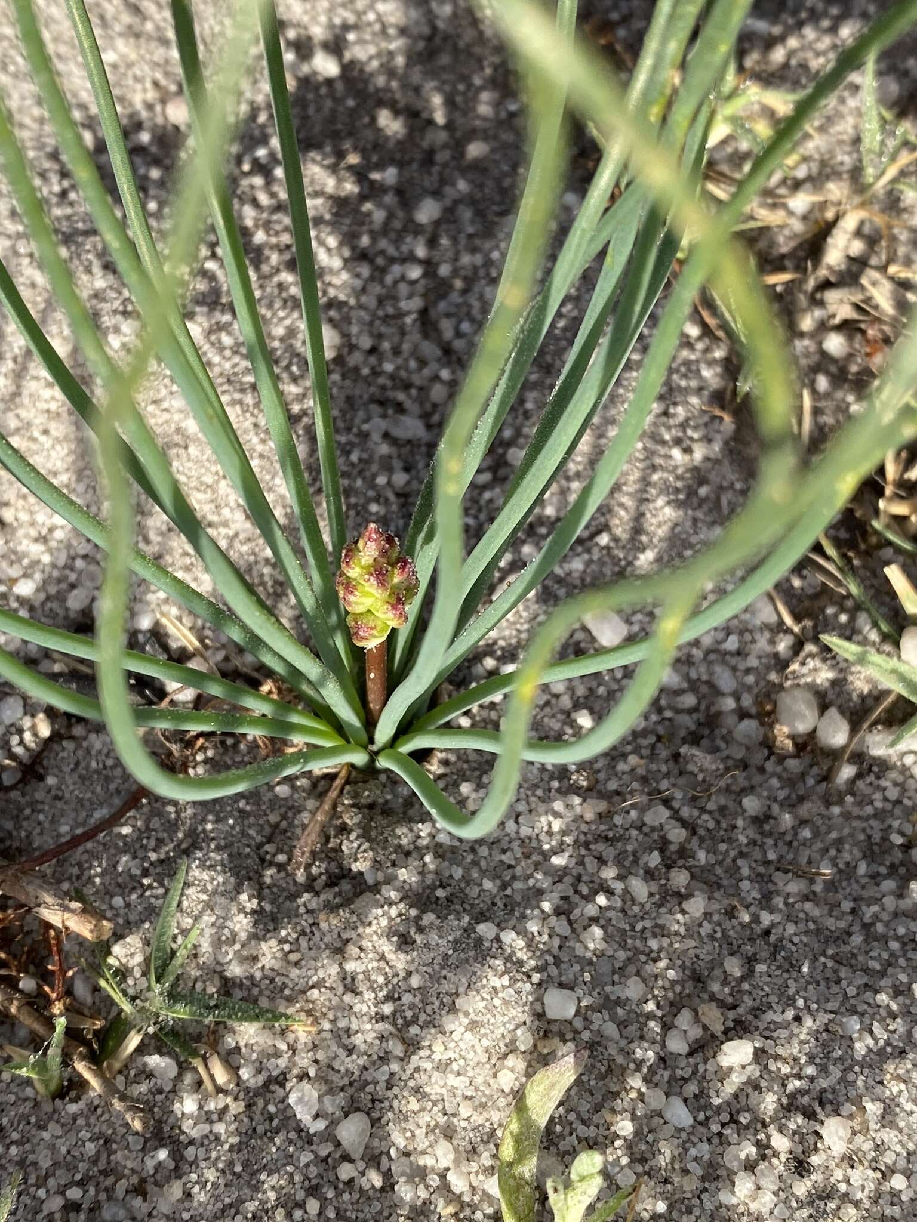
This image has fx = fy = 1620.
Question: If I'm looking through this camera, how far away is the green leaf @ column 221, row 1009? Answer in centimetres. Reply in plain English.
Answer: The distance from the camera to the green leaf @ column 221, row 1009 is 18.3 centimeters.

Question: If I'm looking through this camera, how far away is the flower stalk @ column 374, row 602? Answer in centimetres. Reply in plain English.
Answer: The distance from the camera to the flower stalk @ column 374, row 602 is 16.6 centimeters.

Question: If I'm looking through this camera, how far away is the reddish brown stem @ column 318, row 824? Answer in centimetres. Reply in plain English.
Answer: The distance from the camera to the reddish brown stem @ column 318, row 824 is 19.7 centimeters.

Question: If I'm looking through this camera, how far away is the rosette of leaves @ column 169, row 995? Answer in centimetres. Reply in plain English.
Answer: The distance from the camera to the rosette of leaves @ column 169, row 995 is 18.6 centimeters.

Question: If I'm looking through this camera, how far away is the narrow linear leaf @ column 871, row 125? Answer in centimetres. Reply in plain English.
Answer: The distance from the camera to the narrow linear leaf @ column 871, row 125 is 22.4 centimeters.

